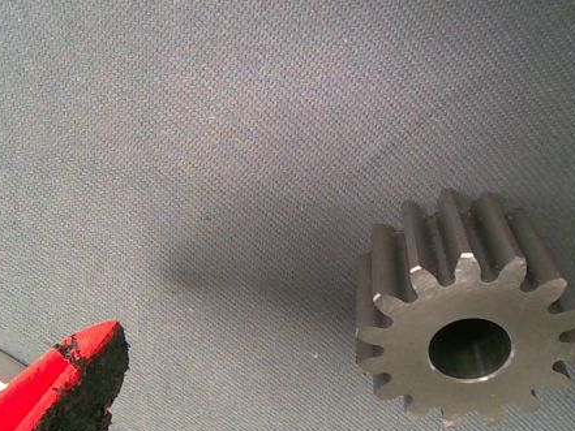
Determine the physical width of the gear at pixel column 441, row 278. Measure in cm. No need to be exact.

4 centimetres.

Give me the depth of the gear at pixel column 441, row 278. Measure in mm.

89 millimetres.

